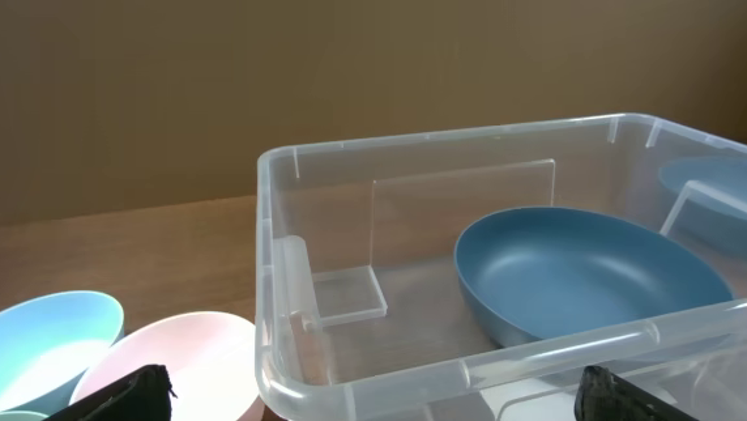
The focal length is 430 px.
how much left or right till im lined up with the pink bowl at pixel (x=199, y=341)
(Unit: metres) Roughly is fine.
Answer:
0.13 m left.
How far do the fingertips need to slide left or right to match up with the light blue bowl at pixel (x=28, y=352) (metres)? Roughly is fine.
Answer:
0.28 m left.
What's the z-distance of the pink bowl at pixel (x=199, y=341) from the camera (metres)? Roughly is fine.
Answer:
0.31 m.
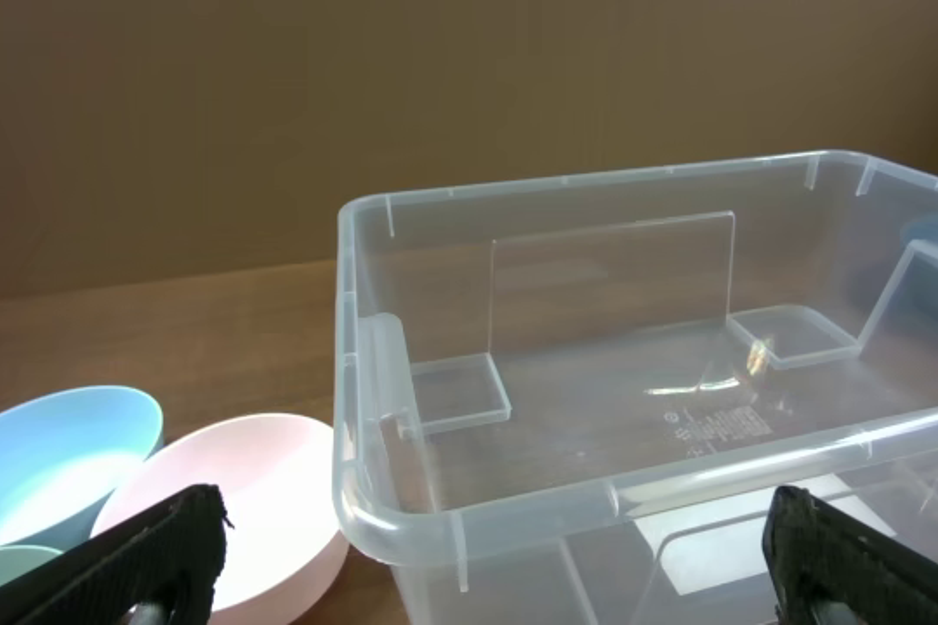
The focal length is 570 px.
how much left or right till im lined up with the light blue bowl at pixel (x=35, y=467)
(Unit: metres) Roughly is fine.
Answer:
0.28 m left.
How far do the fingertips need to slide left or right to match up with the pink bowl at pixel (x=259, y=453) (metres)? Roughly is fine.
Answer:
0.13 m left.
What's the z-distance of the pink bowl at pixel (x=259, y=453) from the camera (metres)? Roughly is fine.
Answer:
0.31 m.
